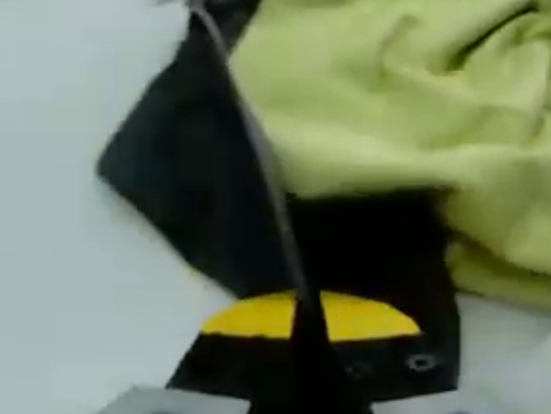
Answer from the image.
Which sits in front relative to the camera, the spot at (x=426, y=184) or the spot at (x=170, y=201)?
the spot at (x=426, y=184)
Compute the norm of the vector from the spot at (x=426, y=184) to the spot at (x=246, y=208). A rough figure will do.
approximately 65 millimetres
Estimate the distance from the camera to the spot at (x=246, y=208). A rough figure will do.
approximately 152 millimetres
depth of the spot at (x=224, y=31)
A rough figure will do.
approximately 249 millimetres
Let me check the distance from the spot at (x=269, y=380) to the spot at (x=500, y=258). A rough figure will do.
approximately 100 millimetres
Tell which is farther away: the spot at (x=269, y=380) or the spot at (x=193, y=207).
the spot at (x=193, y=207)
